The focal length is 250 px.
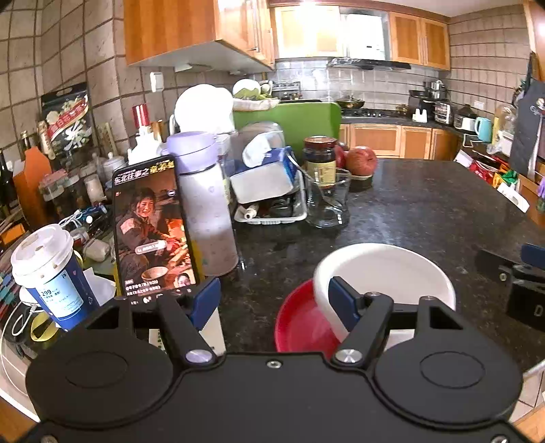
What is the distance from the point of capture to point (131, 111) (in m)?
0.689

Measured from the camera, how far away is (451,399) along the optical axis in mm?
36

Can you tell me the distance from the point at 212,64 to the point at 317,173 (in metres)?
1.178

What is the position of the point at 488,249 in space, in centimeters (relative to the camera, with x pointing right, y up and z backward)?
(34.7, -4.5, -30.7)

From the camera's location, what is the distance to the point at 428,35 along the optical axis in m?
1.899

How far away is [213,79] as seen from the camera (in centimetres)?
142.1

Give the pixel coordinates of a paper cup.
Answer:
(51,273)

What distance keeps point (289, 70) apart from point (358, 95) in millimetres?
881

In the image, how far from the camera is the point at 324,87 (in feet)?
8.819

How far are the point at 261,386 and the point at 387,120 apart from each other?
274.6cm

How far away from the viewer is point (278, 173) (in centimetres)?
42.9

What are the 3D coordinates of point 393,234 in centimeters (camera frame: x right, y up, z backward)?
(18.4, -2.0, -37.0)

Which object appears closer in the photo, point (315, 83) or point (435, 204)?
point (435, 204)

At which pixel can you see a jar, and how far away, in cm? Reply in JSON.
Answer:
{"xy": [320, 157], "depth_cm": 44.0}

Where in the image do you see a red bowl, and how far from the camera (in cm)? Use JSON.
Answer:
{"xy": [300, 324], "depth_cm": 23.3}

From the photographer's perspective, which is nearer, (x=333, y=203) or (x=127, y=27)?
(x=333, y=203)

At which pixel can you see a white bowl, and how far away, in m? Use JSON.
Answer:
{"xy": [385, 273], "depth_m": 0.180}

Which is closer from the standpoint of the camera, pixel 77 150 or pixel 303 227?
pixel 303 227

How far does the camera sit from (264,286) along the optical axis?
0.991ft

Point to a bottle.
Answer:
(204,204)

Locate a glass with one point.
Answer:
(327,198)

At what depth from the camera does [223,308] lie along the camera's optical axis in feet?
0.906

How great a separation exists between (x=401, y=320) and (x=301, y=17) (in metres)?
2.925
